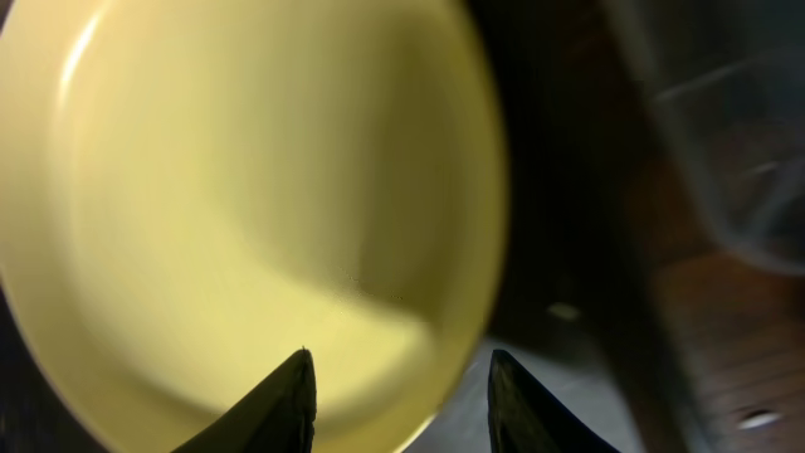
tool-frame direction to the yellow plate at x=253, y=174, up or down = up
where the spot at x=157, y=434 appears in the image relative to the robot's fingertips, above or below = below
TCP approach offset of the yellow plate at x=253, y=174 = 0.054 meters
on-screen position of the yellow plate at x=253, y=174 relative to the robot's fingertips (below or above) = above
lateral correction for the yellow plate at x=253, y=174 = left
